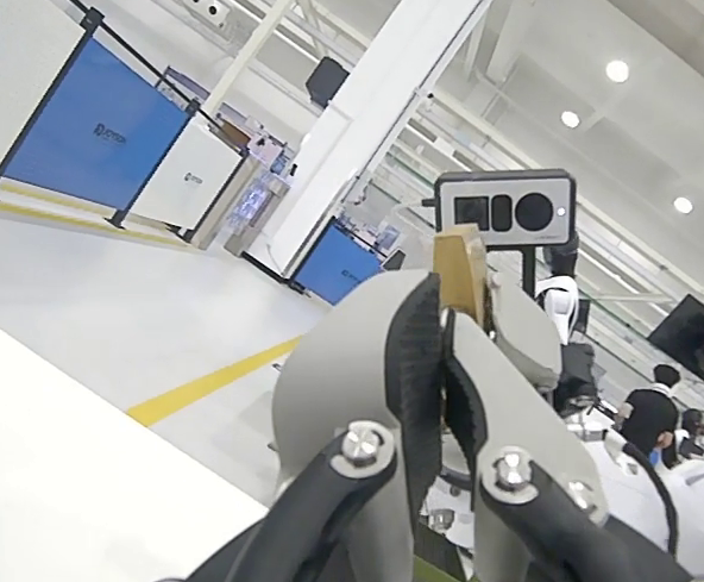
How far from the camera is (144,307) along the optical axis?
3.311 m

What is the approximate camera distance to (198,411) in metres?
2.552

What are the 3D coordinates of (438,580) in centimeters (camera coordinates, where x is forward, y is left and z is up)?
(204.8, -31.3, -108.7)

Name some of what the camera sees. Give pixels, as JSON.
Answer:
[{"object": "key", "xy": [458, 271]}]

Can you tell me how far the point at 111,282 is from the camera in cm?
332.9

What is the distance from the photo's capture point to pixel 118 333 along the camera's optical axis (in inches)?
108.36

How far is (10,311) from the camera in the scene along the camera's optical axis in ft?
7.525

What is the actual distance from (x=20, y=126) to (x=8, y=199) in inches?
16.29

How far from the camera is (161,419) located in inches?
90.89

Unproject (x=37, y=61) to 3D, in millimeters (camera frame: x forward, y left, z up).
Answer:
(3131, 1550, 1137)

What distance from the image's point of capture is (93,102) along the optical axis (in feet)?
12.065

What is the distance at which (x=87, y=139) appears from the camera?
151.70 inches

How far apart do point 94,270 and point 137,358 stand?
897mm
